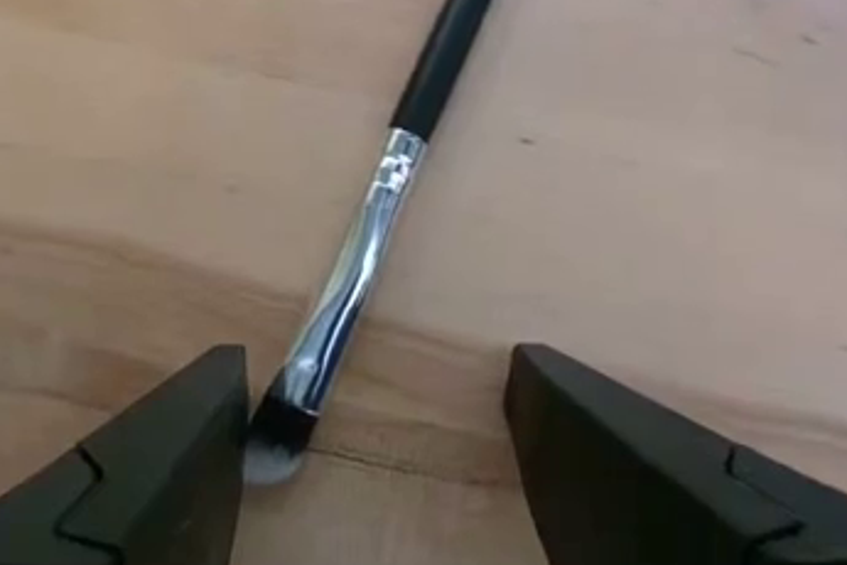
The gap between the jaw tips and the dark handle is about 5 centimeters.
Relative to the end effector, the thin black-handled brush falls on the left.
